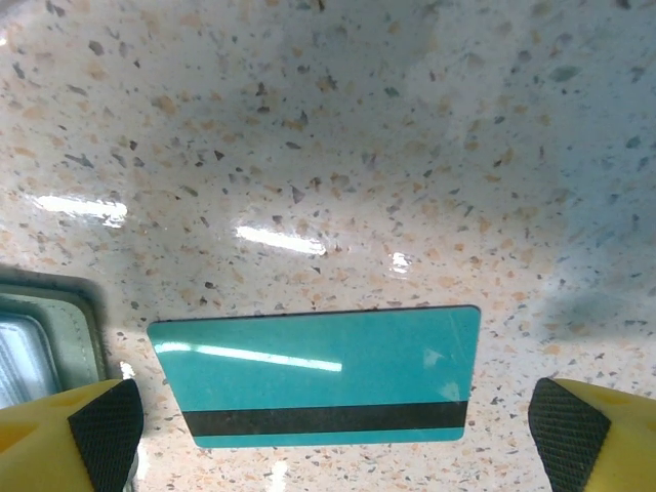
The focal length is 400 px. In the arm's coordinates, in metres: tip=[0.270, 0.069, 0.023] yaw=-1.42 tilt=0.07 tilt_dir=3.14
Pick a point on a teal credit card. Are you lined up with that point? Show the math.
Teal credit card: pixel (359, 376)
Where the gripper would land: (335, 350)
Error right in the image ≈ 0.007 m
Error up in the image ≈ -0.010 m
Image right, in the arm's axes = (cos(yaw), sin(yaw)) = (cos(-1.42), sin(-1.42)) = (0.150, -0.989)
Image up, in the arm's axes = (-sin(yaw), cos(yaw)) = (0.989, 0.150)
Move = error right * image right + error up * image up = 0.007 * (0.150, -0.989) + (-0.010) * (0.989, 0.150) = (-0.009, -0.008) m
Goal = tip + move = (0.270, 0.069) + (-0.009, -0.008) = (0.261, 0.061) m
Distance to move = sqrt((-0.009)^2 + (-0.008)^2) = 0.012 m
Lined up (within 0.02 m)? 0.012 < 0.02, so yes
